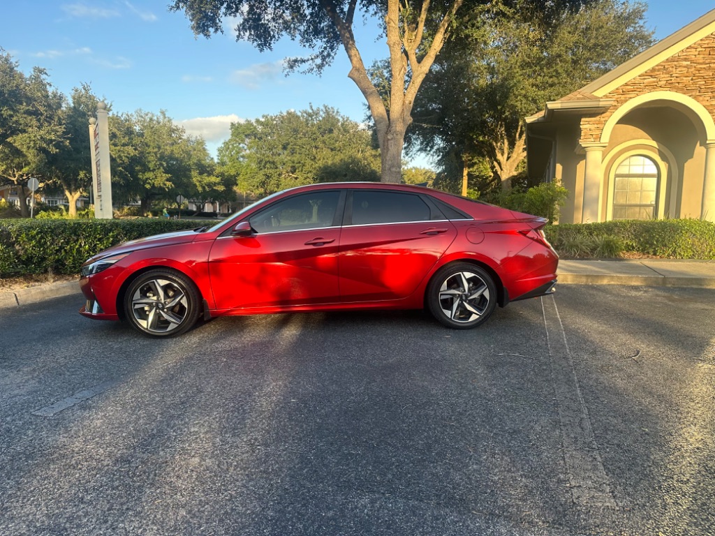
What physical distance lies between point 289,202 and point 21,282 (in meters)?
5.17

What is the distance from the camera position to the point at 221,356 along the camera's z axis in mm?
4137

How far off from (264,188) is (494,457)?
2108 inches

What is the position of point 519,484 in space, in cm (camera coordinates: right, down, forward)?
(80, 106, 227)

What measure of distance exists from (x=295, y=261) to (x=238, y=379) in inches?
58.1

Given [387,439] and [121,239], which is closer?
[387,439]

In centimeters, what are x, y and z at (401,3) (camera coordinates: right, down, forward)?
(135, -822, 1437)

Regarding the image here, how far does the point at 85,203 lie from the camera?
6894cm

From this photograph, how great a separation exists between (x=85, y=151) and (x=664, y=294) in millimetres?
36123

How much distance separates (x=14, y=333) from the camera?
5.00 m

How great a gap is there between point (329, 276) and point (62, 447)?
2.71 meters

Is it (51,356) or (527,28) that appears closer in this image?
(51,356)

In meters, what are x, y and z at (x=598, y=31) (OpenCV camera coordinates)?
(12.34, -12.09, 23.70)

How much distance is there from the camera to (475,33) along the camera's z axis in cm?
1423

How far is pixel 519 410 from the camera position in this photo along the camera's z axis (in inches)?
120

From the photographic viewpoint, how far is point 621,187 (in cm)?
1495

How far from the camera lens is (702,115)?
39.4 ft

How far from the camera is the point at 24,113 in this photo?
28.4m

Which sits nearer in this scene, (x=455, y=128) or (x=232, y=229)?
(x=232, y=229)

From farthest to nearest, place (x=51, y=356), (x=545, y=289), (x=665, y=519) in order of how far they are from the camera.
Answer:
(x=545, y=289) > (x=51, y=356) > (x=665, y=519)

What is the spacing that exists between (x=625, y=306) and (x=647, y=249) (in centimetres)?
556

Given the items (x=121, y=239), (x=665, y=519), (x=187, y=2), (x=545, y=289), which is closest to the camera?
(x=665, y=519)

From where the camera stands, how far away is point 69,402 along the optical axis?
322 centimetres
